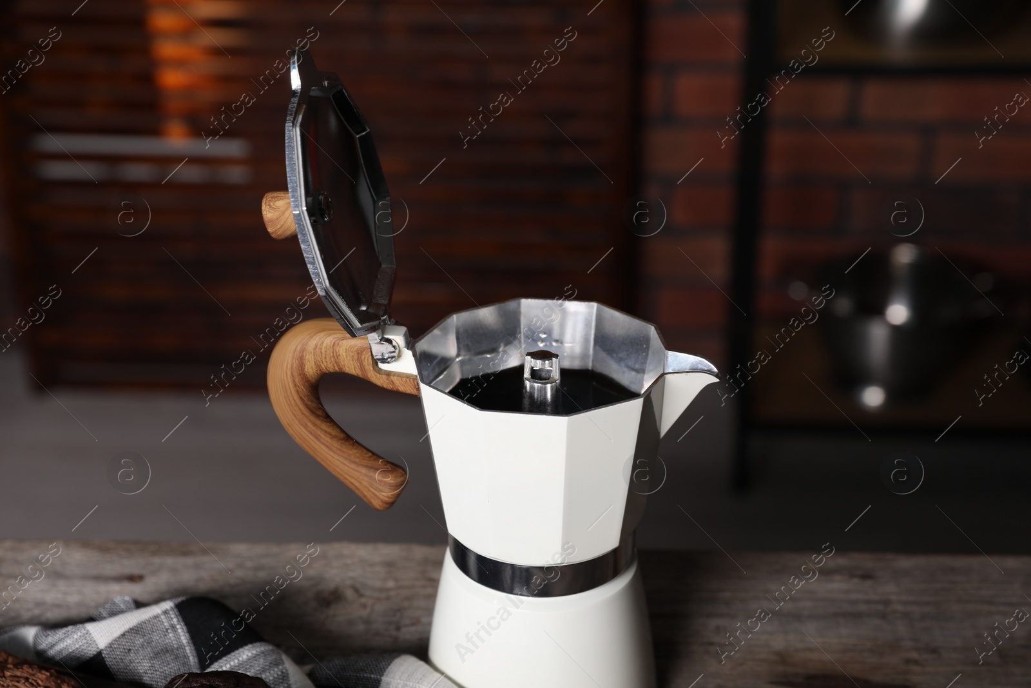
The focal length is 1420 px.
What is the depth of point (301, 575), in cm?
65.4
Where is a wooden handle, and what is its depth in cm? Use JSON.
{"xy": [314, 419], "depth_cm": 56.3}
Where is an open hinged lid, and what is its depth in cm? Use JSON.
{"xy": [338, 199], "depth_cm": 53.4}
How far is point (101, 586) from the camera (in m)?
0.65
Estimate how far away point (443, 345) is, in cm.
56.0
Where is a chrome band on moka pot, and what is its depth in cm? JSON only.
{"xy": [542, 574], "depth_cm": 54.1}
